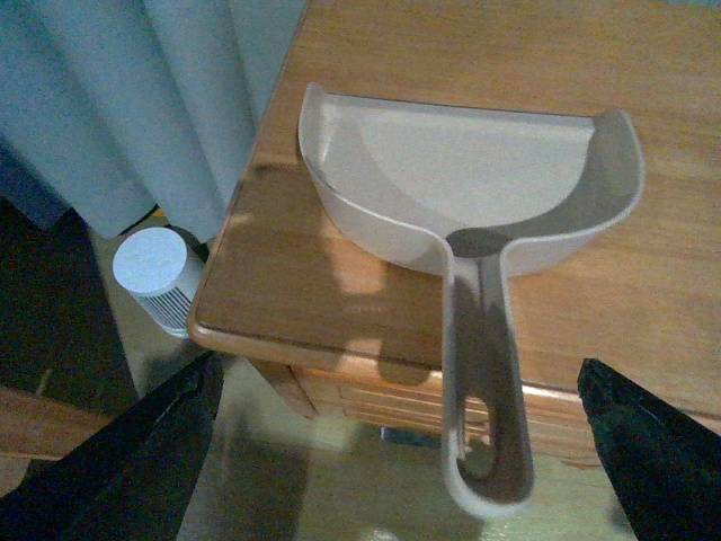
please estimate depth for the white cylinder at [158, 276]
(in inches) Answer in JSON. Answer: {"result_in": 24.9}
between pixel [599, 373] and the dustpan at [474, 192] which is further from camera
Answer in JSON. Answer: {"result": "dustpan at [474, 192]"}
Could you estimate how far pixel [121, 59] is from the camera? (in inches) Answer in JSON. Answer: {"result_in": 19.2}
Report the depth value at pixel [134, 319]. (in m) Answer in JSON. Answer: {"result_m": 0.783}
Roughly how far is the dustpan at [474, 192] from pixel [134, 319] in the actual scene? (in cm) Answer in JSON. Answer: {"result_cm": 67.8}
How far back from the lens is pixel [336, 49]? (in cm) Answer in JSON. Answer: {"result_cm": 39.0}
